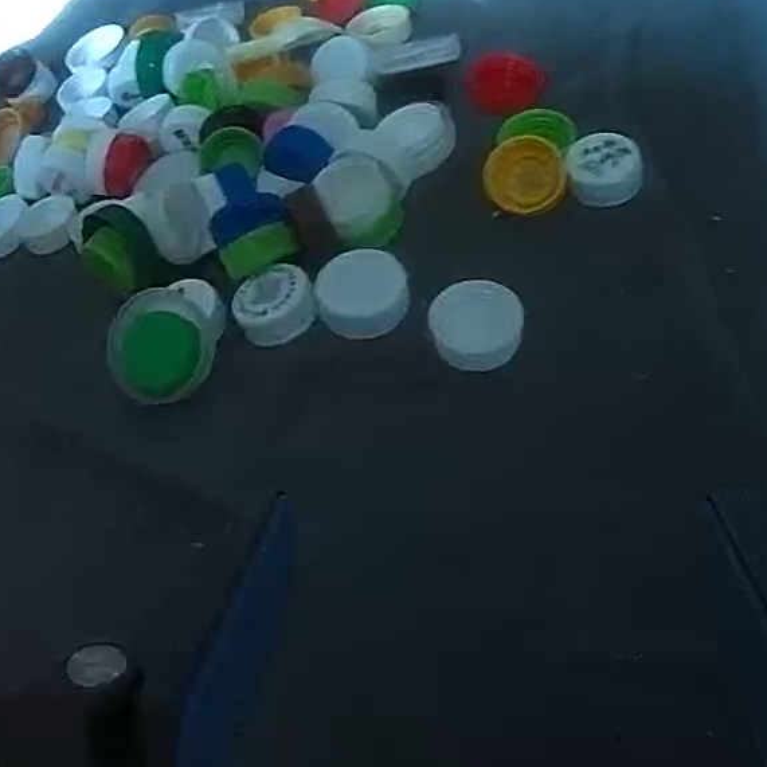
the white lid at column 476, row 323 grip opening:
0.031 meters.
measured distance the white lid at column 476, row 323 to the white cap at column 274, row 304:
0.070 meters.
